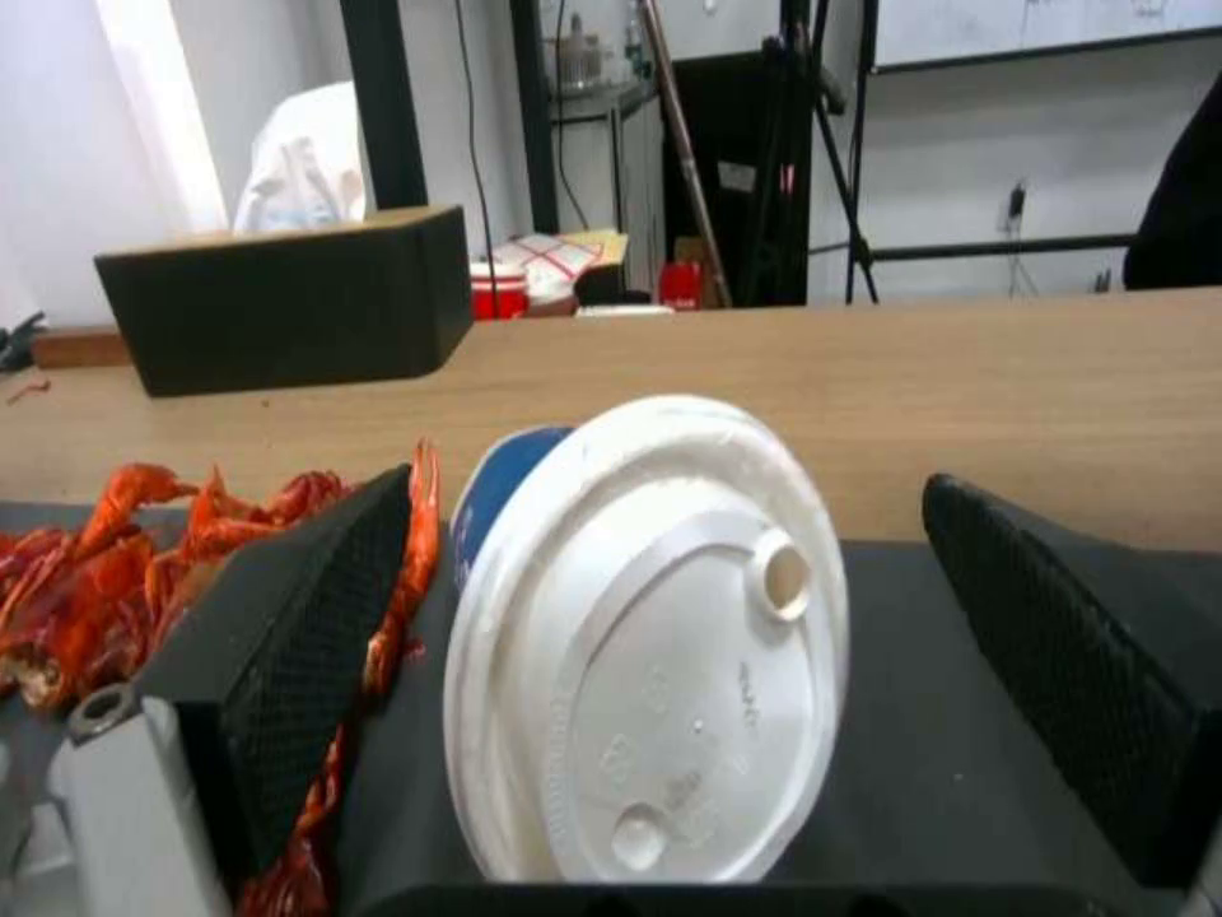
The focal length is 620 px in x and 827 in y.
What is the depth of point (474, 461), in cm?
32.9
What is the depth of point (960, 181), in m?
2.193
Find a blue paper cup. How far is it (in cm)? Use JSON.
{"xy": [644, 650], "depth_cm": 12.1}
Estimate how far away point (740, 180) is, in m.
2.265
